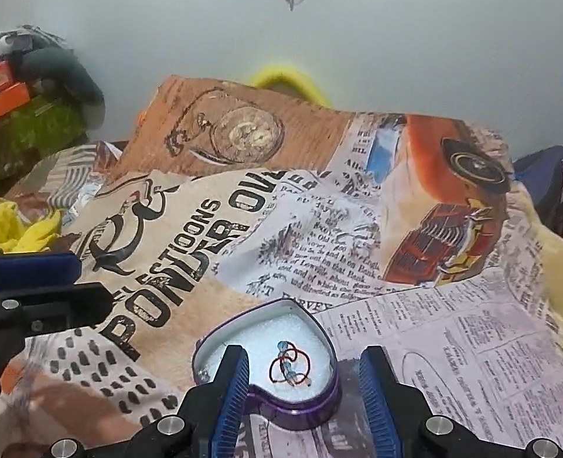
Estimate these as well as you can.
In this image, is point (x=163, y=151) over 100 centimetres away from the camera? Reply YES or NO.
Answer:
NO
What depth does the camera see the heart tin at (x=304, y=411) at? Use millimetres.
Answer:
203 millimetres
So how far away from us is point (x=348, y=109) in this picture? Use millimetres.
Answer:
1398 millimetres
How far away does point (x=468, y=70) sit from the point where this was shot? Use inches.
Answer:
46.2 inches
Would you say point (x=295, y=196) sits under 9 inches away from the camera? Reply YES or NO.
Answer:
NO
